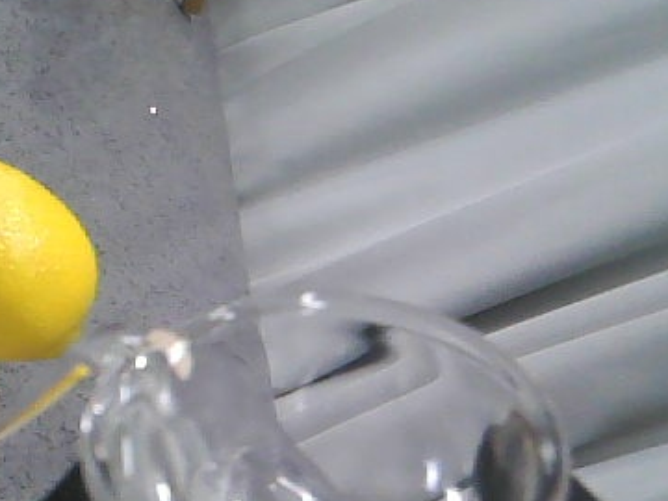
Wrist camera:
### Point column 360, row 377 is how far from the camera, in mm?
Estimated at 119 mm.

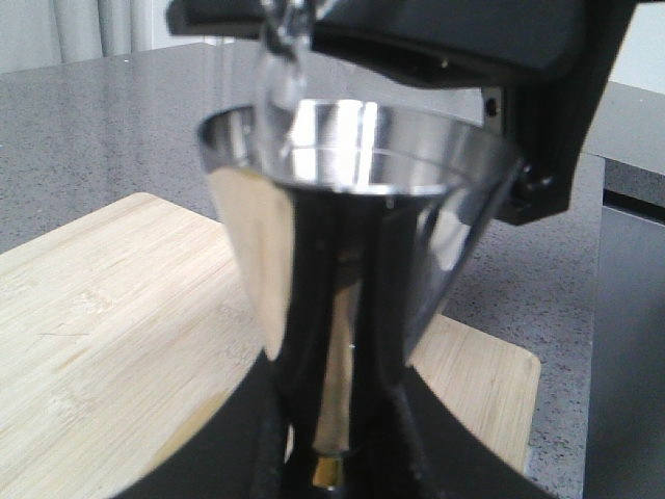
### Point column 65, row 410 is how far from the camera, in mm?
Estimated at 204 mm.

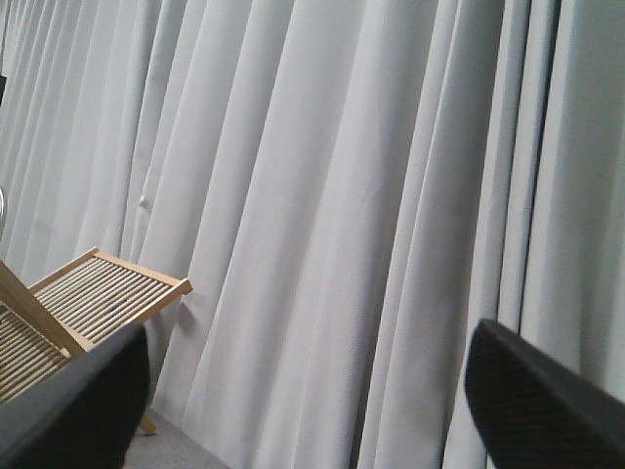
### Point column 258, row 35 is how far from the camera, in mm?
Estimated at 874 mm.

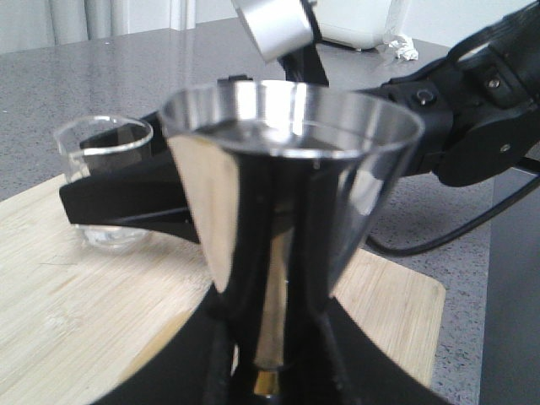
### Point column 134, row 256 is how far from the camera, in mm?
Estimated at 252 mm.

